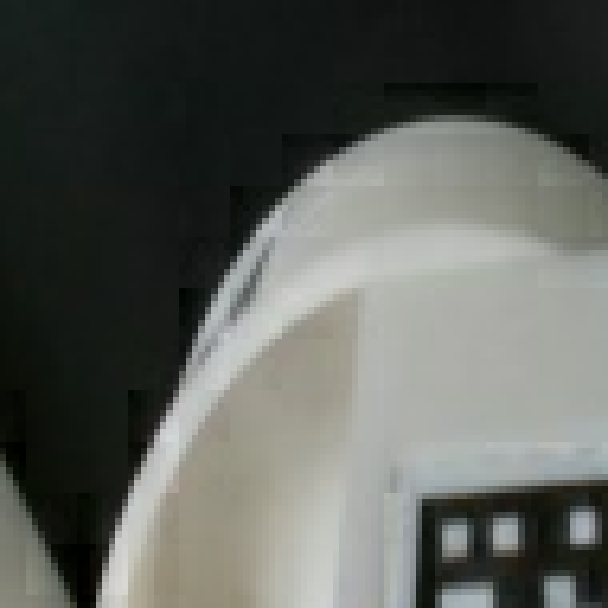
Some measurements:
Which is at less depth: the surface at [220, 124] or the surface at [438, 342]? Answer: the surface at [438, 342]
So how far away from us is the surface at [227, 214] in this picture? Answer: 15.5 centimeters
farther from camera: the surface at [35, 521] or the surface at [361, 188]? Answer: the surface at [35, 521]
From the camera, how far is the surface at [406, 220]? Answer: 12.2 centimeters
Say how far the surface at [227, 214] is from the surface at [438, 342]. Answer: 5.3 centimeters
